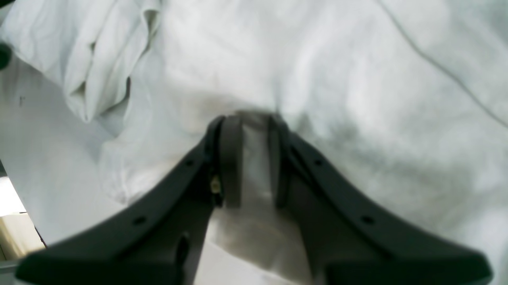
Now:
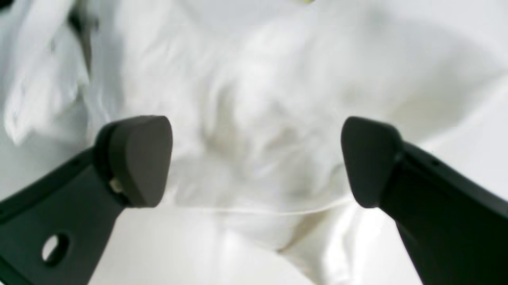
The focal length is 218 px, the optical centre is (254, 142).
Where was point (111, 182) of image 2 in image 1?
on the gripper
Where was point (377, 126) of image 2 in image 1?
on the gripper
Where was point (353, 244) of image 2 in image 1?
out of view
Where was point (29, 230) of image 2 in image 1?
on the gripper
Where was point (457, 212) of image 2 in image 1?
on the gripper
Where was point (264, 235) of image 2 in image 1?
out of view
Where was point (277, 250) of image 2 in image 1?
out of view
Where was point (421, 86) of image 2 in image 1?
out of view
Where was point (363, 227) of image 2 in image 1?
out of view
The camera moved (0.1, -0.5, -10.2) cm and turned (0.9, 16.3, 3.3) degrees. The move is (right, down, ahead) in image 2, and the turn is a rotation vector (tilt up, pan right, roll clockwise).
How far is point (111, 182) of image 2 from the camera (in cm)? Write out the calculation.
In image 1: it moves with the camera, so can't triangulate
Depth by eye ≈ 6.7 cm
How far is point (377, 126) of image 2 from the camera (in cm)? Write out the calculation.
In image 1: it moves with the camera, so can't triangulate
Depth by eye ≈ 7.2 cm
